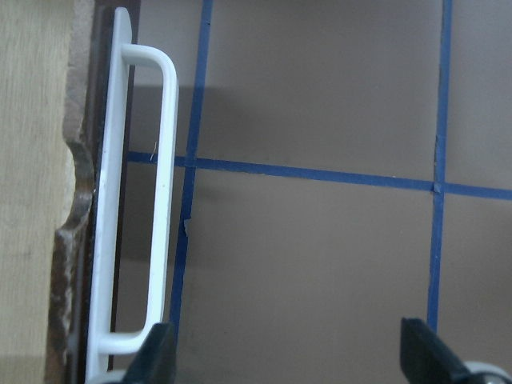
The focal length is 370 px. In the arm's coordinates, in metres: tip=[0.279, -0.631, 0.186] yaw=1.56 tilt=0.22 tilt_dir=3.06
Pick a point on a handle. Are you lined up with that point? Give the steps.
Handle: at (104, 343)
Where the gripper would land: (268, 279)
Gap right in the picture: about -0.092 m
Gap up in the picture: about -0.014 m
Picture right, in the arm's axes = (cos(yaw), sin(yaw)) = (cos(1.56), sin(1.56)) = (0.011, 1.000)
Picture up, in the arm's axes = (-sin(yaw), cos(yaw)) = (-1.000, 0.011)
Move = gap right * picture right + gap up * picture up = -0.092 * (0.011, 1.000) + (-0.014) * (-1.000, 0.011) = (0.013, -0.092) m
Goal = tip + move = (0.279, -0.631) + (0.013, -0.092) = (0.292, -0.723) m
Distance to move = sqrt(0.013^2 + (-0.092)^2) = 0.093 m
Lined up (within 0.02 m)? 0.093 >= 0.02, so no
